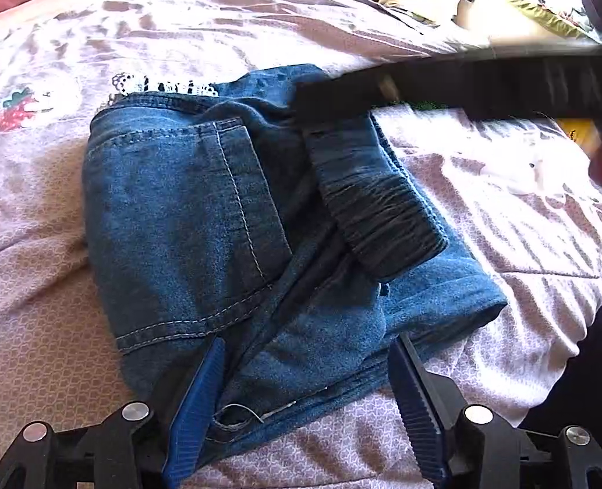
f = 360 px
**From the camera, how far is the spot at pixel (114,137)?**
5.9 inches

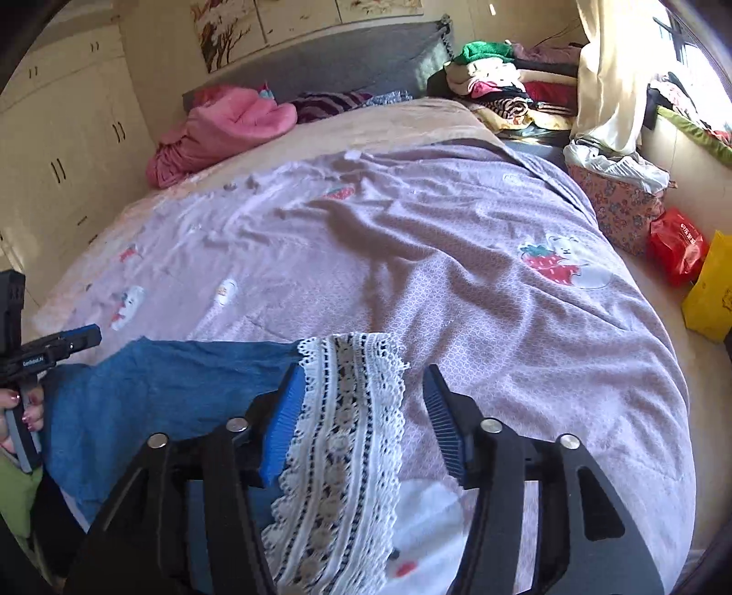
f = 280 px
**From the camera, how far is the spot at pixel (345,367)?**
6.5 inches

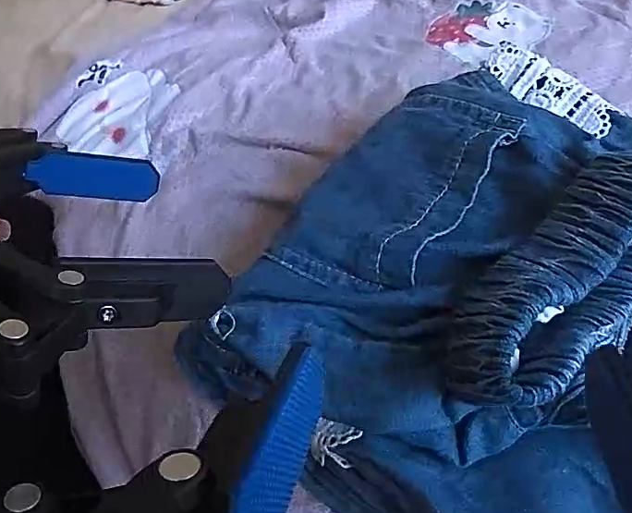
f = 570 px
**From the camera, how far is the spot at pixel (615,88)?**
11.7 inches

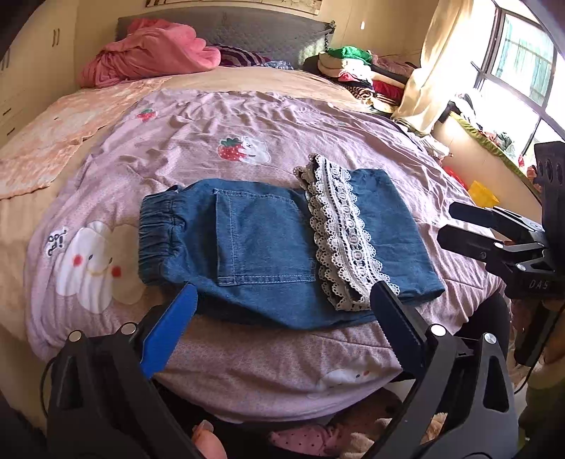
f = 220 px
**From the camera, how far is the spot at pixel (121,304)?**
6.2 inches

